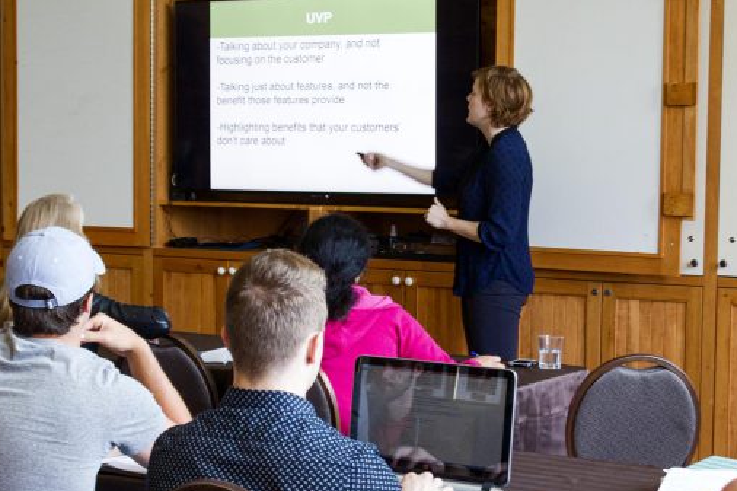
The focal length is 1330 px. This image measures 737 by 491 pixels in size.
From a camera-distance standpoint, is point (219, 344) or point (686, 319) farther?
point (686, 319)

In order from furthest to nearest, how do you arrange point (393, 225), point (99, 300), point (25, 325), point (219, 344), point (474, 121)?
point (393, 225) → point (474, 121) → point (219, 344) → point (99, 300) → point (25, 325)

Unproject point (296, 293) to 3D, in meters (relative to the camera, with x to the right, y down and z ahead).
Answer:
(-0.11, 0.08, 2.09)

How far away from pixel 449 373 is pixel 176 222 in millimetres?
3926

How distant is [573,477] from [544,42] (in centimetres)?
289

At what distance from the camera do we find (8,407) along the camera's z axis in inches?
93.4

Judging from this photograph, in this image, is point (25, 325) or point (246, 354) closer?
point (246, 354)

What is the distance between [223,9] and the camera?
6.06 m

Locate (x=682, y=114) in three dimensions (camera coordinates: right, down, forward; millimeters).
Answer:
(1194, -499, 5113)

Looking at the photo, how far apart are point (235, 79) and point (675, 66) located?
79.4 inches

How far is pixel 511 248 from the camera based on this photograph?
5021mm

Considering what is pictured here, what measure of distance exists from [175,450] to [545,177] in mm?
3450

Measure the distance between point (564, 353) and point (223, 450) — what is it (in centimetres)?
354

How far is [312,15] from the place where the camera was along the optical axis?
586cm

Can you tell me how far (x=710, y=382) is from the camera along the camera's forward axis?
205 inches

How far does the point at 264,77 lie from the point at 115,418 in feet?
12.3

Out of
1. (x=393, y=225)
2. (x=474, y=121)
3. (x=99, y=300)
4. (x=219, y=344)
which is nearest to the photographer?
(x=99, y=300)

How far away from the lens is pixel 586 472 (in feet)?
8.99

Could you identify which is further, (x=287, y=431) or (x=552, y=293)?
(x=552, y=293)

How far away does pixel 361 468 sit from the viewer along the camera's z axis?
1.96 metres

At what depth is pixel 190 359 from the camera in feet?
11.7

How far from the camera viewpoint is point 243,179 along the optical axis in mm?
6122

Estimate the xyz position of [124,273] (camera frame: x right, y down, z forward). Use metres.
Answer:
(-1.14, 0.13, 6.20)
